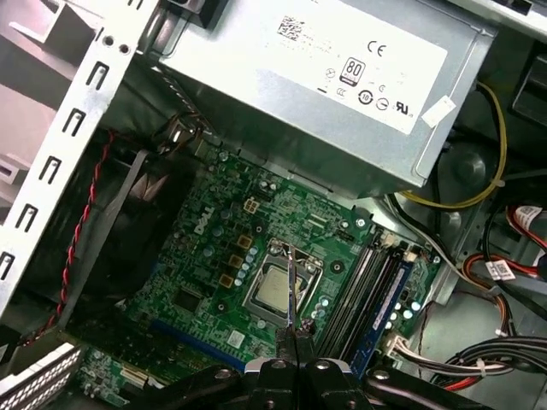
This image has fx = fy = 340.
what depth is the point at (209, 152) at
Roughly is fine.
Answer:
~30 centimeters
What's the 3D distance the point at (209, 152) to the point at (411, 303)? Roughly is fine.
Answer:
~22 centimeters
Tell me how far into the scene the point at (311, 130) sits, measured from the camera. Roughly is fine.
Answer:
~15 centimeters
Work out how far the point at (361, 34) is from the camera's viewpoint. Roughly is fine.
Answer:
~15 centimeters
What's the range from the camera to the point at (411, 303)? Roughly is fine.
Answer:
~29 centimeters
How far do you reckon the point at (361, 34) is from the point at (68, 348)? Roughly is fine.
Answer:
~30 centimeters
